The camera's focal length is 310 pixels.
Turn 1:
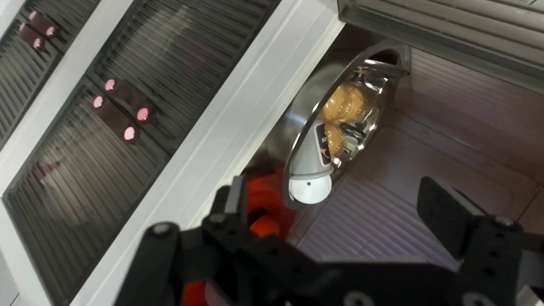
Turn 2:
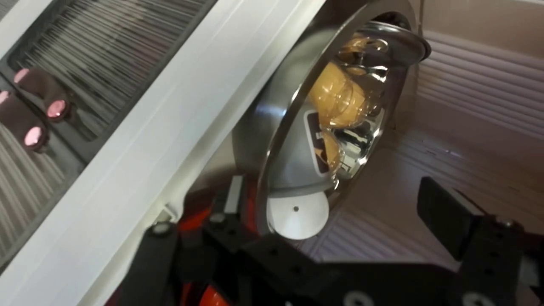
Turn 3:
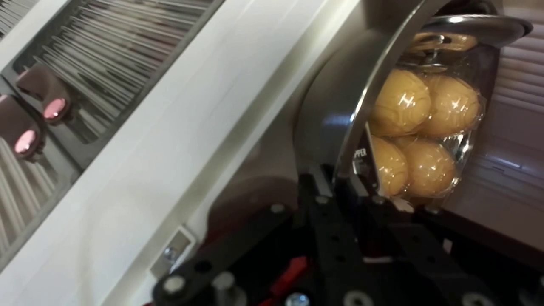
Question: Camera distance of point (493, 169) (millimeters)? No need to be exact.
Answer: 361

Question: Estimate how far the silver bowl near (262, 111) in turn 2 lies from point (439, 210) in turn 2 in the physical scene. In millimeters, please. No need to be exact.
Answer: 106

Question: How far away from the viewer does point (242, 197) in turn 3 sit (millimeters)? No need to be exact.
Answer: 138

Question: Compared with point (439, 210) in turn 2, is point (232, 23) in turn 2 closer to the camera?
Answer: nope

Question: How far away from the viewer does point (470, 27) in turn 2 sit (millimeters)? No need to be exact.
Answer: 237

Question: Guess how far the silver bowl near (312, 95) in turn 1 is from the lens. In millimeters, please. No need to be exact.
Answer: 266

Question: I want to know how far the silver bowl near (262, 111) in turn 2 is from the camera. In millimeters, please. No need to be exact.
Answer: 186

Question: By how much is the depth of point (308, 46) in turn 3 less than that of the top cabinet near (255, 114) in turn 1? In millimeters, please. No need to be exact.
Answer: 137

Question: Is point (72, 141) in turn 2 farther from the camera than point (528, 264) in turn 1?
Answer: yep

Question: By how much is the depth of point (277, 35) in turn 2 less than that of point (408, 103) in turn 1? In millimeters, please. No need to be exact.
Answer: 290

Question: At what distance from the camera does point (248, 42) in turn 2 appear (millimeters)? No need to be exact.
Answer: 186

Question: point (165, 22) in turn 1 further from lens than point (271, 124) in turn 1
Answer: yep

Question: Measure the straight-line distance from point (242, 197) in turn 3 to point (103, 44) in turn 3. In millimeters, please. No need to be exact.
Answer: 161

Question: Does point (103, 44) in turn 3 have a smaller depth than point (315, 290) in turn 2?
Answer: nope

